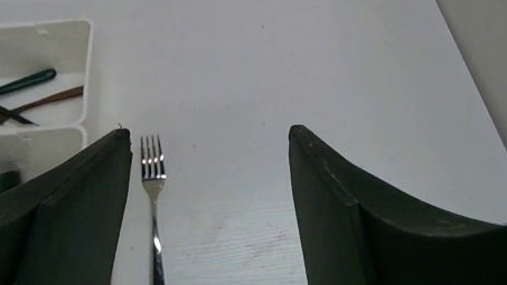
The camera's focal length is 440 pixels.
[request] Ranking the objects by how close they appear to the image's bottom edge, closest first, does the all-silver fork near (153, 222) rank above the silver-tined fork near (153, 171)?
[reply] yes
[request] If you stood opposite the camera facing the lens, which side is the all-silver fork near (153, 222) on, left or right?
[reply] right
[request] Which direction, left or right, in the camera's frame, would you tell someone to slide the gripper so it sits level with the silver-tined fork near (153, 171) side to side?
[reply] left
